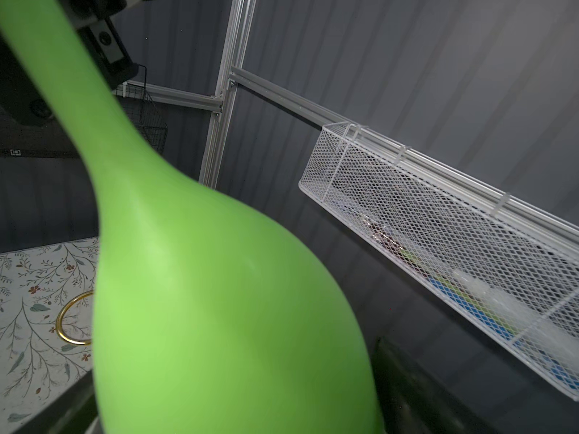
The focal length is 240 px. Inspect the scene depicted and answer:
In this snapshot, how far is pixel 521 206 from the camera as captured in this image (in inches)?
13.84

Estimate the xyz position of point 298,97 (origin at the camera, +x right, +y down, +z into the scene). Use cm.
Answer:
(1.6, -25.5, 55.4)

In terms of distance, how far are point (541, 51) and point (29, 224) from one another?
0.992 meters

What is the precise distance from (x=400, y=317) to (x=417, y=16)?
19.01 inches

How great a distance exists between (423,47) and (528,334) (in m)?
0.385

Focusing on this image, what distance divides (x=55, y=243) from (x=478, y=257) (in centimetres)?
91.2

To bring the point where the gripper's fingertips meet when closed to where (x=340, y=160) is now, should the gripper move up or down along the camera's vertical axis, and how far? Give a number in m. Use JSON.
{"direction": "up", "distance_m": 0.130}

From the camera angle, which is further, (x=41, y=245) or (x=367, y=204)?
(x=41, y=245)

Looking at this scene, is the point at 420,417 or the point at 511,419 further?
the point at 511,419

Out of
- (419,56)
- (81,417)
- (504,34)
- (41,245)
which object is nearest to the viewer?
(81,417)

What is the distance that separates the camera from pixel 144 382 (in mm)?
48

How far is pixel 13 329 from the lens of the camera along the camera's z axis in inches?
15.13

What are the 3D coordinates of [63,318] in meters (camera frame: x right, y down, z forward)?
(-0.448, 0.188, 0.433)

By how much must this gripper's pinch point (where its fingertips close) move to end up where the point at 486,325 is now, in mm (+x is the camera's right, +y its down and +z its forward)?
(222, 61, 200)

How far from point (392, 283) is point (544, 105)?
1.040 ft

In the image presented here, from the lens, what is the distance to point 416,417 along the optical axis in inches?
2.94

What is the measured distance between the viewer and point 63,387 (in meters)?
0.359

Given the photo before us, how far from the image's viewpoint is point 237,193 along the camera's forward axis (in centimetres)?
77.5

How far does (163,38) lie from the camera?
1.753 feet

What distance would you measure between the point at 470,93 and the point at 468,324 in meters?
0.331

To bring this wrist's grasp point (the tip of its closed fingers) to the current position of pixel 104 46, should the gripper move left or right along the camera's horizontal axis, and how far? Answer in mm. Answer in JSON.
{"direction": "left", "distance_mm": 84}

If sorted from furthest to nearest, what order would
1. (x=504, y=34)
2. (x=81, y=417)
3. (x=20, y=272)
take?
(x=20, y=272), (x=504, y=34), (x=81, y=417)

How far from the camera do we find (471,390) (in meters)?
0.441

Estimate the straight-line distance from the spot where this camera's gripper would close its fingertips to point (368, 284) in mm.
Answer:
476

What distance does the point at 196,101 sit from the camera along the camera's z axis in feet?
2.147

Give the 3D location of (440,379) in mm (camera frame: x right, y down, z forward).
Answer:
(260, 266, 469)

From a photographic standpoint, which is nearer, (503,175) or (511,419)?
(503,175)
